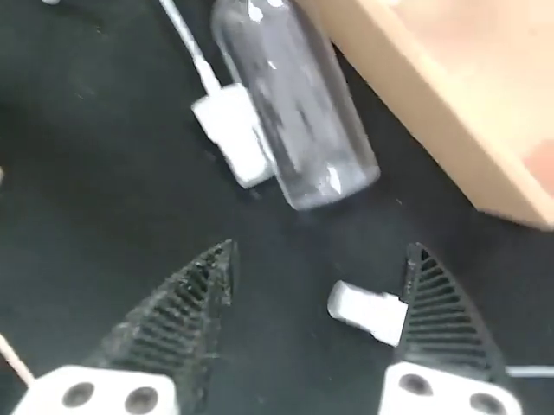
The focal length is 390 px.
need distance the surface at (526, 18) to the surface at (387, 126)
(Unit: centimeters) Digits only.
8.7
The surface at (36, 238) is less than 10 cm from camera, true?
no
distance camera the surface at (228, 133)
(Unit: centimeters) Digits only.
17.3
